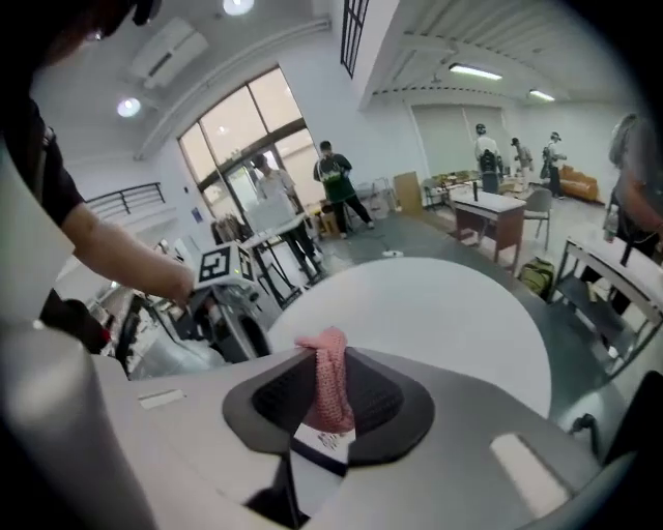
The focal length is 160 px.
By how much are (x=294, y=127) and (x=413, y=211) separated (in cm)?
366.8

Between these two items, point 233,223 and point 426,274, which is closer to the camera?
point 426,274

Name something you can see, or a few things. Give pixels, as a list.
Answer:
- cloth (332,399)

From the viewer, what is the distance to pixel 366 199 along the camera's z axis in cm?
313.8

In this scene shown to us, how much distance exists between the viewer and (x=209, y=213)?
12.479 feet

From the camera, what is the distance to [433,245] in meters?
1.604

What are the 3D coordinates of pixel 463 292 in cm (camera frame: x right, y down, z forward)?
(24.5, 4.2, 23.5)

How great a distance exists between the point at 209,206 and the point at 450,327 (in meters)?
5.630

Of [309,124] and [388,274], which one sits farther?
[309,124]

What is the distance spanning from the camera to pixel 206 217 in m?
3.743

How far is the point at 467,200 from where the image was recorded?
1.140 m

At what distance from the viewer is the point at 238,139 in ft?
10.104

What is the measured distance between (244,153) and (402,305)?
4989 millimetres

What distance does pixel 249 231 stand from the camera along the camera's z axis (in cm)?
391.1

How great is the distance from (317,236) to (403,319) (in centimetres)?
331.8

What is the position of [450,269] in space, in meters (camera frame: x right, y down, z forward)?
(0.264, 0.001, 0.296)

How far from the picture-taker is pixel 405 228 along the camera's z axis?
7.606 ft

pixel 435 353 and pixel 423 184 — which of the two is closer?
pixel 435 353
